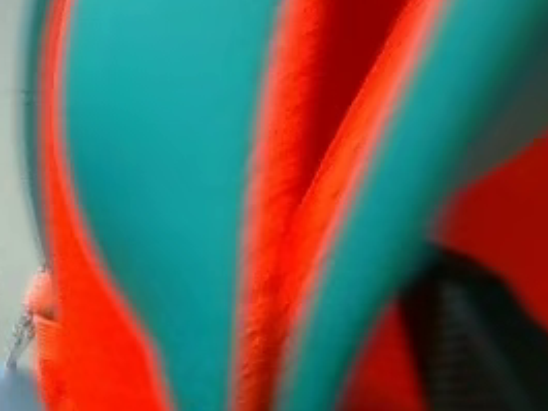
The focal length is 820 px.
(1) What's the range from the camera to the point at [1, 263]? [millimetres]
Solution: About 447 millimeters
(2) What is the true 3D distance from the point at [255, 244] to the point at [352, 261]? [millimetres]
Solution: About 14 millimeters
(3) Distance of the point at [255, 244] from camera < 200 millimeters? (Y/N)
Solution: Y
